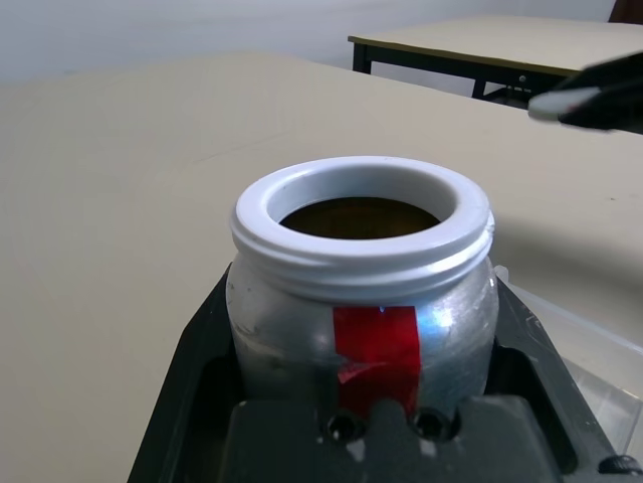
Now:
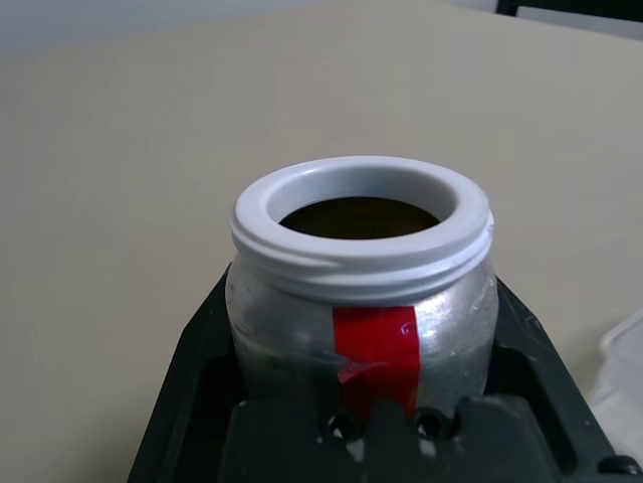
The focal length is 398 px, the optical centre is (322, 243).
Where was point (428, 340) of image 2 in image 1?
moved
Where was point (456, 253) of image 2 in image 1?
on the gripper
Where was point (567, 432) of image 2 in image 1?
on the gripper
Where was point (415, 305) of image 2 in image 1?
moved
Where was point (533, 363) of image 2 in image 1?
on the gripper
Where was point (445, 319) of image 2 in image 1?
moved
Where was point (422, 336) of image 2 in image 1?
moved
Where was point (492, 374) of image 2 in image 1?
on the gripper
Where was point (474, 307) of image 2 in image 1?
on the gripper
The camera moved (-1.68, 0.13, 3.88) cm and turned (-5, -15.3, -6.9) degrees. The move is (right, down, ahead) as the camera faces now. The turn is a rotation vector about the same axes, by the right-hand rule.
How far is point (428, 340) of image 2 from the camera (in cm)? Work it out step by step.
Same point in image 1: it moved, so can't triangulate
Estimated depth ≈ 7.1 cm
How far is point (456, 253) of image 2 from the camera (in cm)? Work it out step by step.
Same point in image 1: it moves with the camera, so can't triangulate
Estimated depth ≈ 7.4 cm
